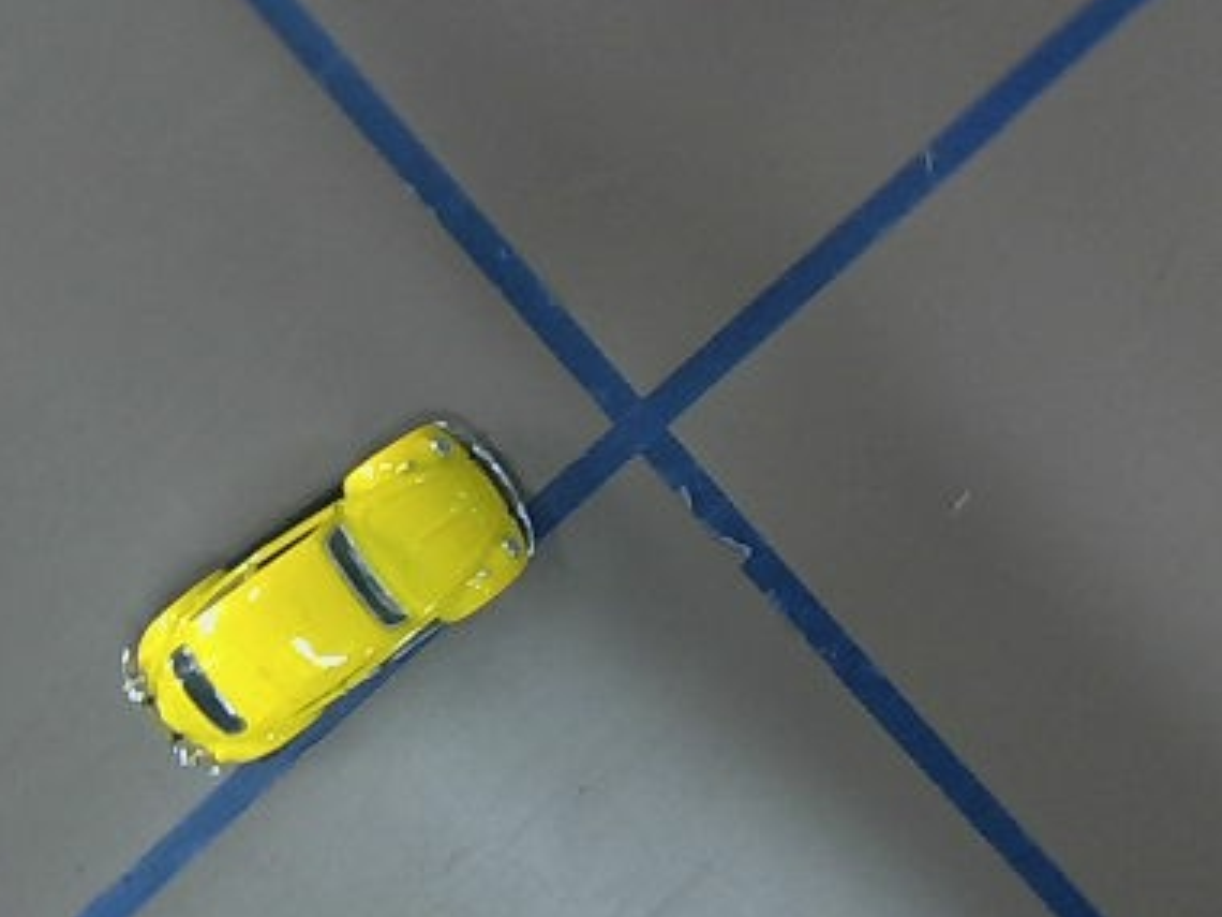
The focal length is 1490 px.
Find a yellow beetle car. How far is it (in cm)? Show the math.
Position in the image: (426, 535)
Endpoints: (164, 722), (505, 474)
Span in the image = √((505 - 164)² + (722 - 474)²) = 422 px
Physical span ≈ 11.0 cm
Depth = focal length · physical span / span in the image = 1490 · 11.0 / 422 = 38.8 cm
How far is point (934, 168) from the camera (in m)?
0.39
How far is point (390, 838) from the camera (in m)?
0.42
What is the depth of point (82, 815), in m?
0.41
